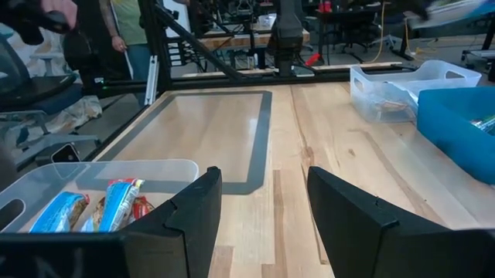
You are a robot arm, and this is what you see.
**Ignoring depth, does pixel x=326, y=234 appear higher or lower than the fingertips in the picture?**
Lower.

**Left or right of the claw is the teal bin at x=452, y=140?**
Right.

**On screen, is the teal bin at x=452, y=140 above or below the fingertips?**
Above.

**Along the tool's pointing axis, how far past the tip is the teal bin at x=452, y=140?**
23.8 cm.

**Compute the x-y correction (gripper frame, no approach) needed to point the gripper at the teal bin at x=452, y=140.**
Right by 28.5 cm, down by 7.2 cm.

